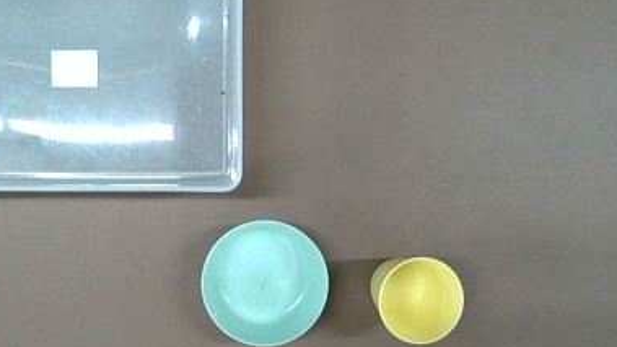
Verify: width of the green bowl > 0.05 metres?
yes
Next, the distance between the cup at pixel (417, 294) and the green bowl at pixel (266, 277).
I get 0.148 metres.
From where this photo was taken, how far away is the cup at pixel (417, 294)?
Close to 0.604 metres.
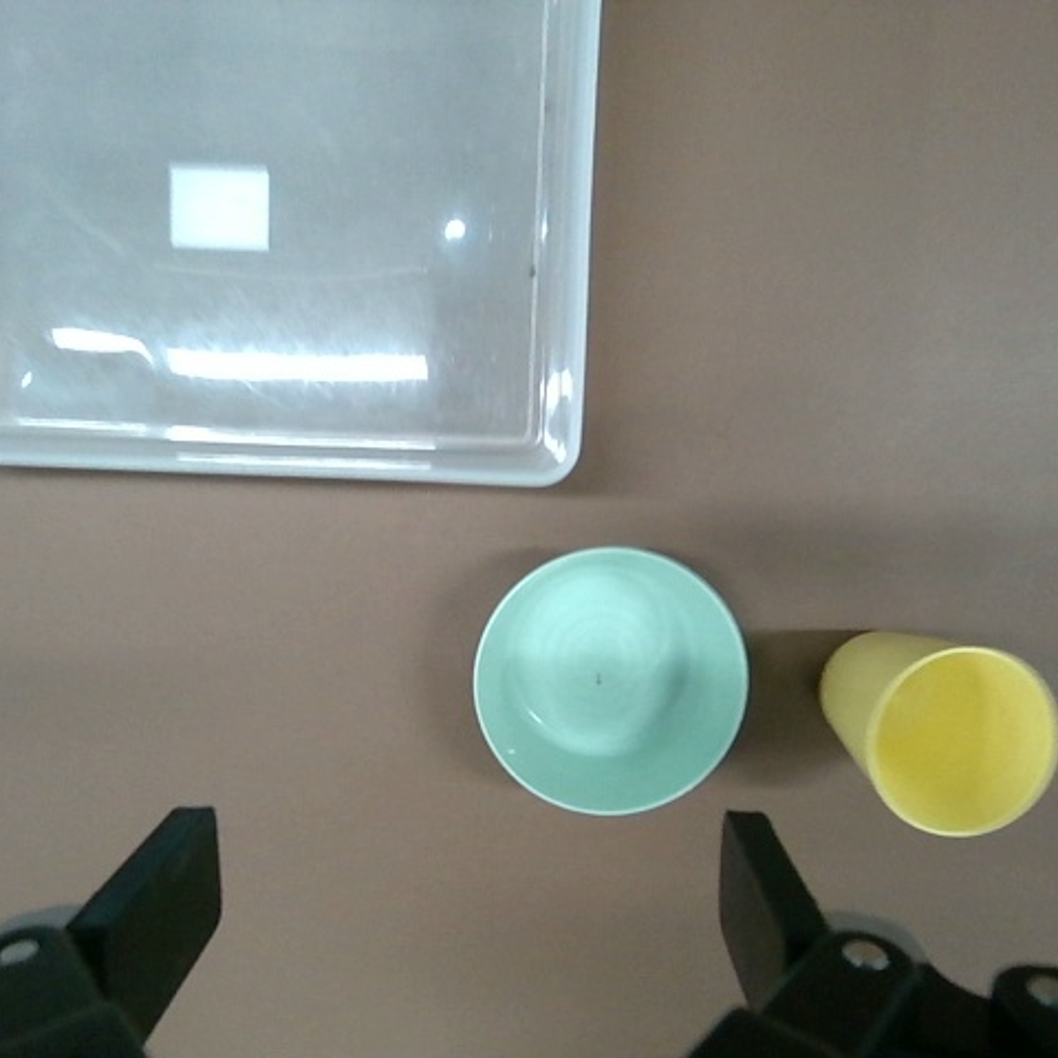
Next, the distance between the green bowl at pixel (611, 682) and the cup at pixel (948, 726).
I get 0.157 metres.
From where this photo was taken, how far away is the green bowl?
Close to 0.417 metres.
